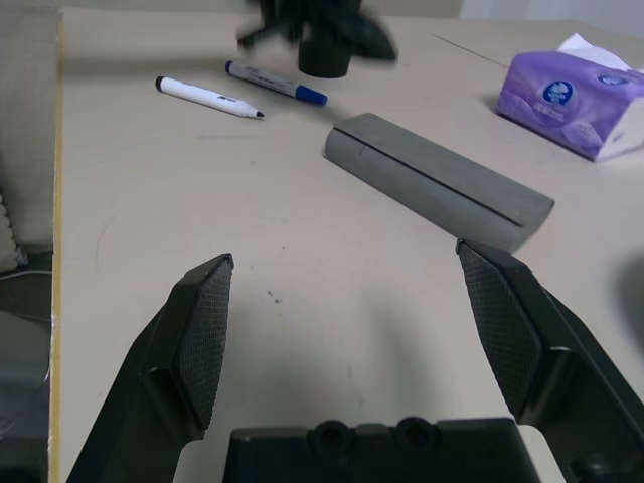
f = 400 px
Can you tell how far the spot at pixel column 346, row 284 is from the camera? 21.7 centimeters.
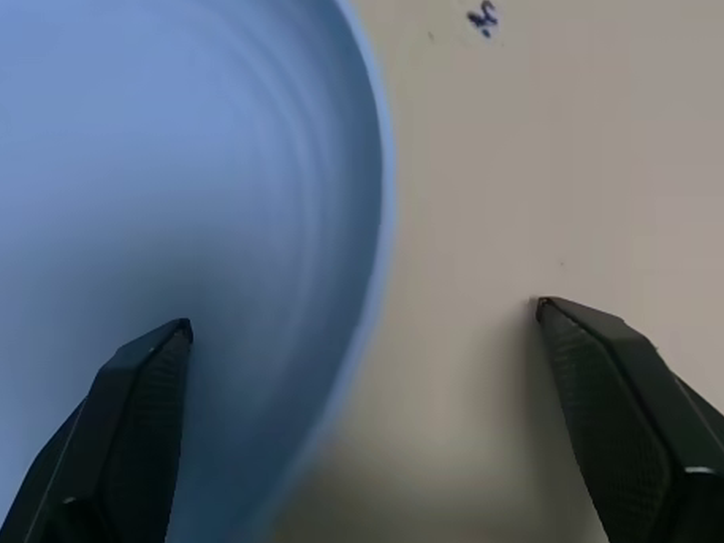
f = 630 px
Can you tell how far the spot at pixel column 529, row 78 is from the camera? 15.3 centimeters.
